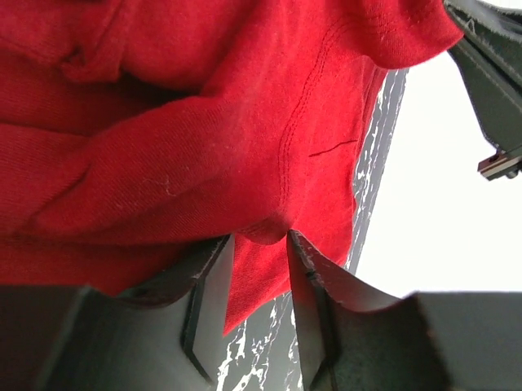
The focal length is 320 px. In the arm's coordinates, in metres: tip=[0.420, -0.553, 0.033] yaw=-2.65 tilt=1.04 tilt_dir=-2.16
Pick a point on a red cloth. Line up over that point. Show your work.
Red cloth: pixel (167, 124)
Going straight down, the gripper lands at: (258, 239)
Offset right in the image ≈ -0.054 m
Offset up in the image ≈ 0.065 m
Image right, in the arm's axes = (cos(yaw), sin(yaw)) = (cos(-2.65), sin(-2.65)) = (-0.882, -0.472)
Image up, in the arm's axes = (-sin(yaw), cos(yaw)) = (0.472, -0.882)
Move = offset right * image right + offset up * image up = -0.054 * (-0.882, -0.472) + 0.065 * (0.472, -0.882) = (0.078, -0.032) m
New position = tip + move = (0.420, -0.553) + (0.078, -0.032) = (0.498, -0.585) m
Length of the move = sqrt(0.078^2 + (-0.032)^2) = 0.084 m
Lined up already (within 0.02 m)? 0.084 >= 0.02, so no
